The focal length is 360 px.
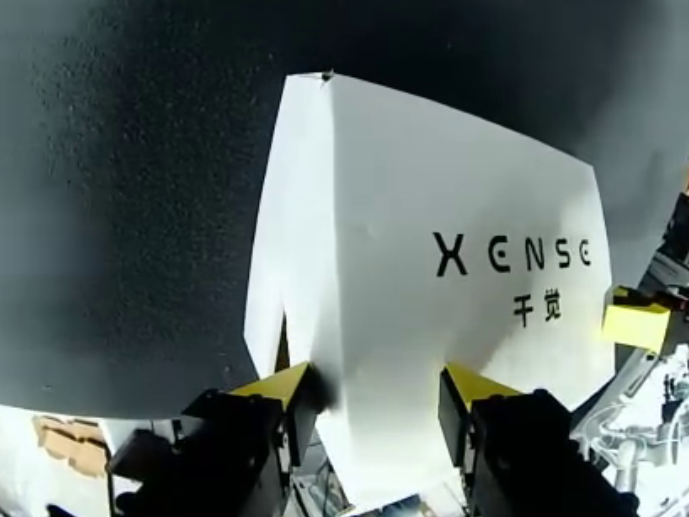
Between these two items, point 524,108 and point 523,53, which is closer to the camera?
point 523,53

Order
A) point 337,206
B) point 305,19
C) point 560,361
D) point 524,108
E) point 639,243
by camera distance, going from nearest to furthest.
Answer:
point 337,206 → point 305,19 → point 560,361 → point 524,108 → point 639,243

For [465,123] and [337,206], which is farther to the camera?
[465,123]

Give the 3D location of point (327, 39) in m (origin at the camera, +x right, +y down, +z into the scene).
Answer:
(-0.009, -0.096, 0.135)

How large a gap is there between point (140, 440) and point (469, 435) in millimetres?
1022

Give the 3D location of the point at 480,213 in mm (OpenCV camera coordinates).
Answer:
(54, -18, 132)

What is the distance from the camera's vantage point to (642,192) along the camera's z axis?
328mm

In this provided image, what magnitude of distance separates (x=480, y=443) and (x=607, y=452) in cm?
204.3

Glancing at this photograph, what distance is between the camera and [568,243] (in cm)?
16.7

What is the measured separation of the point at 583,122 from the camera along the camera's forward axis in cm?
22.2

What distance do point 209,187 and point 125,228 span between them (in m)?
0.046

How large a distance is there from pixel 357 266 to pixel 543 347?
111mm

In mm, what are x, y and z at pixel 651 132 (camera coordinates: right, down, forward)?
(351, -143, 277)

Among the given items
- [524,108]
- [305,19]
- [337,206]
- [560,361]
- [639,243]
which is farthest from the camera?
[639,243]

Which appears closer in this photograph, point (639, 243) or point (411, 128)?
point (411, 128)

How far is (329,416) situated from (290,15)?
15.6 centimetres

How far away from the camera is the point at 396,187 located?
0.115m

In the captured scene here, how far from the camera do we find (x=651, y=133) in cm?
27.9

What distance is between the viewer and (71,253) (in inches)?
5.34

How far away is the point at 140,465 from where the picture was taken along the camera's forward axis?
0.808m

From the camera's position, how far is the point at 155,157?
5.27 inches

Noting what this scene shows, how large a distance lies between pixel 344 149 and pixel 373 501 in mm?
122

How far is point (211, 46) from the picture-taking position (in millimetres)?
119
